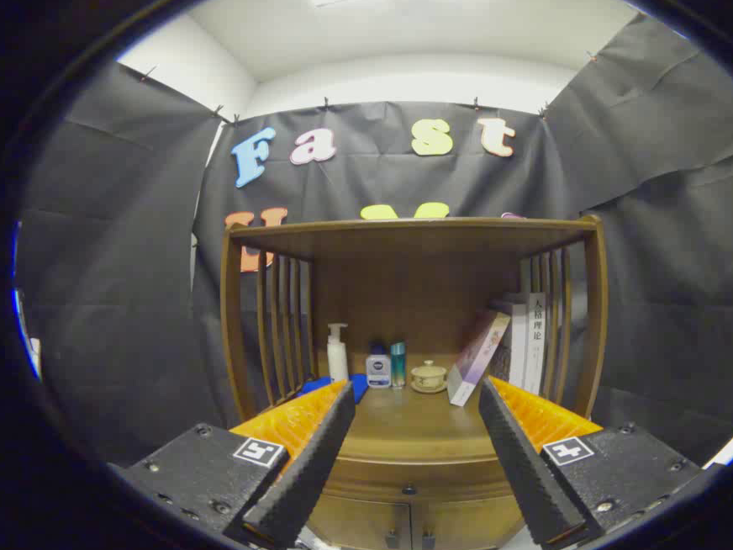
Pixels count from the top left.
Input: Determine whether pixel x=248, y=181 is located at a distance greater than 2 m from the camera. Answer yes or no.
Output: No.
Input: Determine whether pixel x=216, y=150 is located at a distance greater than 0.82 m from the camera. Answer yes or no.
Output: Yes.
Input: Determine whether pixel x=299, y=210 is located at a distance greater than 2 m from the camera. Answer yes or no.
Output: No.
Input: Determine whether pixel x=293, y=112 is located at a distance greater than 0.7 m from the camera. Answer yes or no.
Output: Yes.
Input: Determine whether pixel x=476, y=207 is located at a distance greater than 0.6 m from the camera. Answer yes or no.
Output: Yes.
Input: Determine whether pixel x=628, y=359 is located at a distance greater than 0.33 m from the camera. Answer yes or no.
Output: Yes.
